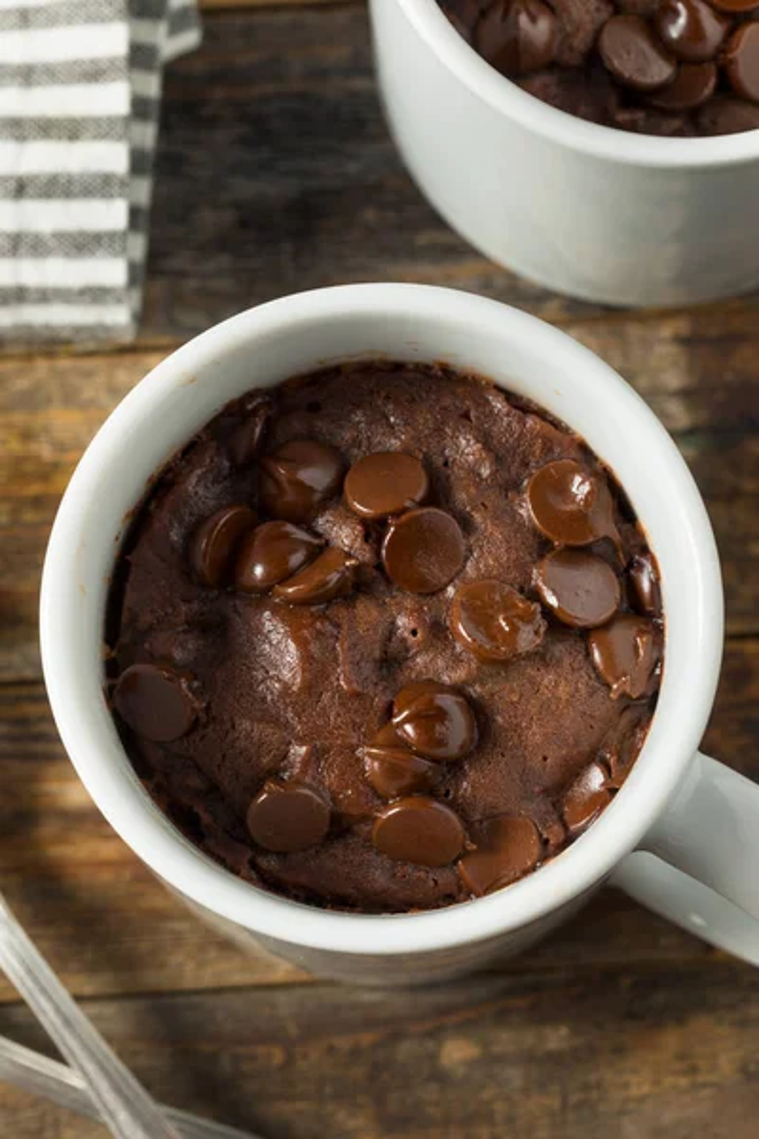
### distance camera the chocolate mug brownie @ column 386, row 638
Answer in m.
0.311 m

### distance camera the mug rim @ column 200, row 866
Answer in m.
0.296 m

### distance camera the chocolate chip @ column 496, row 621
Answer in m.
0.307 m

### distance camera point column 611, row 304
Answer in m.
0.377 m

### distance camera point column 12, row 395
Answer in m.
0.384 m

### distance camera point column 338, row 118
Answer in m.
0.389 m

